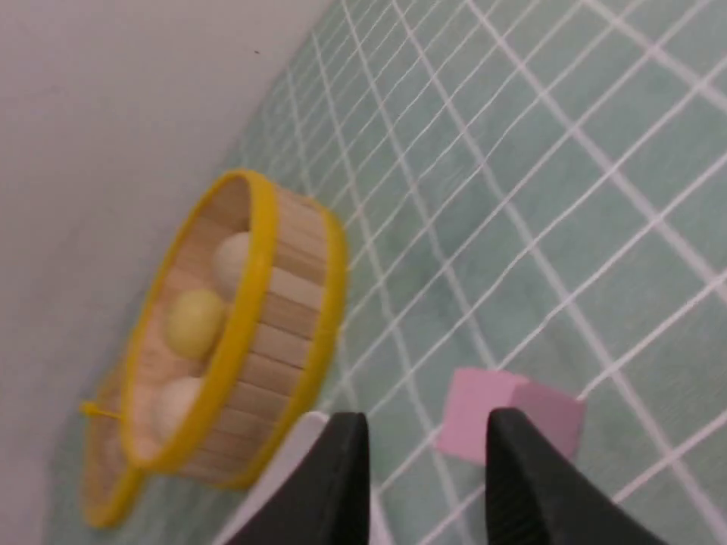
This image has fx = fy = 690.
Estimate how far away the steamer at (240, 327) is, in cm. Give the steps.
True size ~ 20.5 cm
Edges: (159, 474), (311, 199)
Size in pixels = sqrt((311 - 159)**2 + (474 - 199)**2) = 314 px
Distance = focal length * true size / size in pixels = 690 * 20.5 / 314 = 45.0 cm
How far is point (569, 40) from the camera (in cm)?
35.1
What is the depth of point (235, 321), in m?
0.399
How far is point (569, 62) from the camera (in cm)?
34.3
